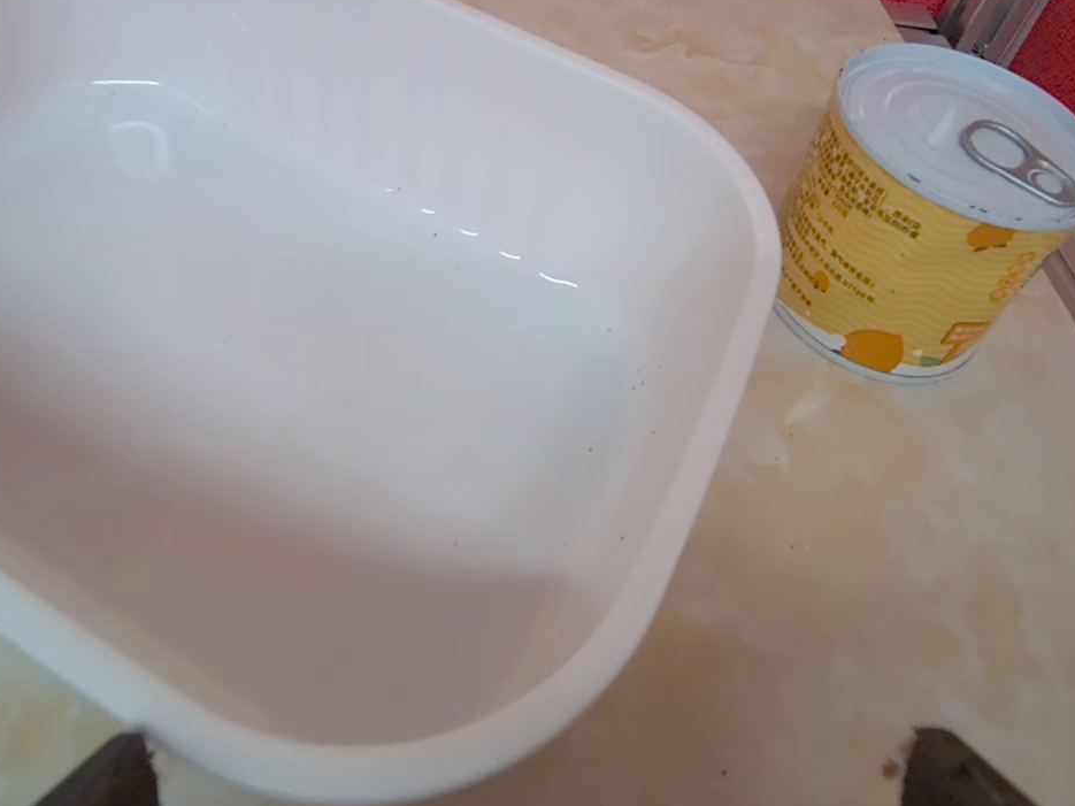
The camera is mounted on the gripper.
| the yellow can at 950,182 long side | 0.098 m. |
